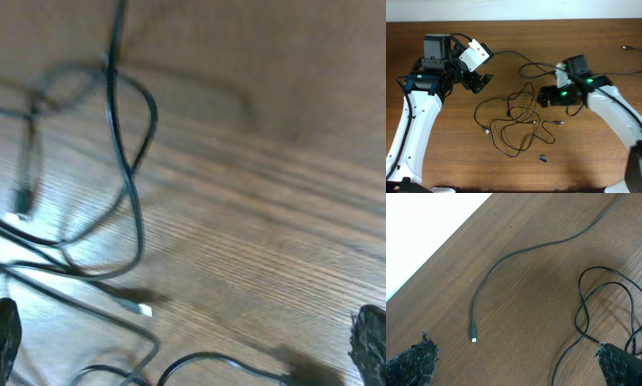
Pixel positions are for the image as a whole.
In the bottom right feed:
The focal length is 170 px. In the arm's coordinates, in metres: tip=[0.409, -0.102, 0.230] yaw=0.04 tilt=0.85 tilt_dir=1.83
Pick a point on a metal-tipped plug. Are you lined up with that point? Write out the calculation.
Metal-tipped plug: pixel (473, 338)
Going straight down, the gripper lands at: (551, 354)
Offset right in the image ≈ -0.151 m
Offset up in the image ≈ 0.031 m
Image right, in the arm's axes = (cos(yaw), sin(yaw)) = (cos(0.04), sin(0.04)) = (0.999, 0.040)
Image up, in the arm's axes = (-sin(yaw), cos(yaw)) = (-0.040, 0.999)
Move = offset right × image right + offset up × image up = -0.151 × (0.999, 0.040) + 0.031 × (-0.040, 0.999) = (-0.152, 0.025) m
Target = tip + move = (0.409, -0.102) + (-0.152, 0.025) = (0.257, -0.077) m
Length of the move = √((-0.152)² + 0.025²) = 0.154 m
Lined up (within 0.02 m)? 0.154 ≥ 0.02, so no
